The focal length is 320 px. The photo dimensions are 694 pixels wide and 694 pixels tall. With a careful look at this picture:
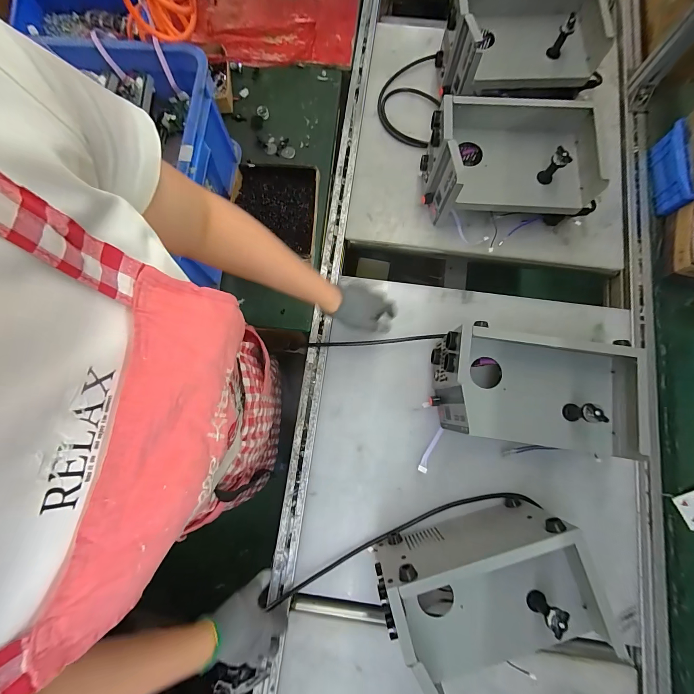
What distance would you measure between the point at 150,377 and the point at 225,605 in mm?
461

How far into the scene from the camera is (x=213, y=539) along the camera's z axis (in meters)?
1.218

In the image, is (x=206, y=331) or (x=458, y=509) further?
(x=458, y=509)

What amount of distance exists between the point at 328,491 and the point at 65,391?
20.11 inches

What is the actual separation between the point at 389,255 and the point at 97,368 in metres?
0.824

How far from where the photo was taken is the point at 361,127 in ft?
2.443

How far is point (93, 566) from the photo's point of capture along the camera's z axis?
187 millimetres

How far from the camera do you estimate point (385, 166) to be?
0.727 metres

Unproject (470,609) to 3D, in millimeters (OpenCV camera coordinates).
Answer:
(186, 396, 488)

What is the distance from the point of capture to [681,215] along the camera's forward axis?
2.103 feet

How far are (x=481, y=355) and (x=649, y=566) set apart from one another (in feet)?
1.579

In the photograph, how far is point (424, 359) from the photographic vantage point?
0.631 metres

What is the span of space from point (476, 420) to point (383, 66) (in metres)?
0.855

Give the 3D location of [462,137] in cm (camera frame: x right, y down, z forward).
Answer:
(23.5, -42.9, 66.1)

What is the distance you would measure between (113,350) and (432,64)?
941 millimetres

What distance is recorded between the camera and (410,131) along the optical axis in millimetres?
735

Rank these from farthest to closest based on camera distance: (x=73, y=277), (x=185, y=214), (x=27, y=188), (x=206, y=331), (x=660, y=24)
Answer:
(x=660, y=24), (x=185, y=214), (x=206, y=331), (x=73, y=277), (x=27, y=188)

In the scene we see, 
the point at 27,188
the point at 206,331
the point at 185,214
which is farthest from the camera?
the point at 185,214

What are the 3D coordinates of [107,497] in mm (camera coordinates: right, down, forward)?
(-143, 90, 193)

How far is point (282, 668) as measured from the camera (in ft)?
1.826

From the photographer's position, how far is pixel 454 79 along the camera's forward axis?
69.0 cm

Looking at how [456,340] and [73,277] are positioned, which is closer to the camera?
[73,277]
